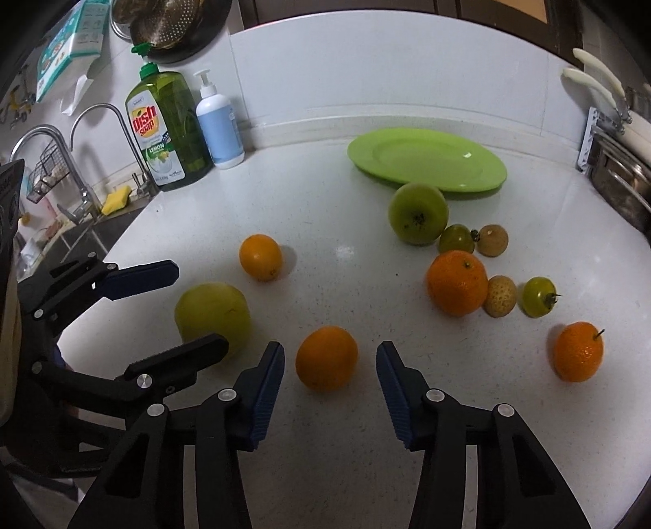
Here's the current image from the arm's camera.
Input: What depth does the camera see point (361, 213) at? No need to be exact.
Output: approximately 0.24 meters
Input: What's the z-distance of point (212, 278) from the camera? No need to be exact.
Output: approximately 0.21 meters
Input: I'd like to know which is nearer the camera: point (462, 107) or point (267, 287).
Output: point (267, 287)
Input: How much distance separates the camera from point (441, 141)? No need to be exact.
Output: approximately 0.33 meters
